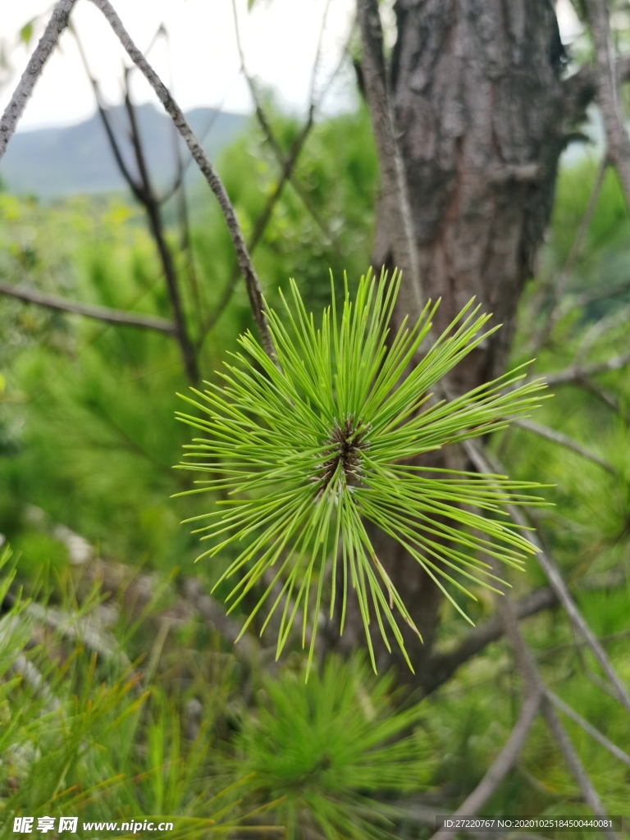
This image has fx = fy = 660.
- direct distance the thin twig seen at x=162, y=246–the dry branch seen at x=549, y=709: 49.7 cm
- estimated depth of the thin twig seen at x=162, y=246: 58.1 cm
- the dry branch seen at x=549, y=709 observed depth: 51.3 cm
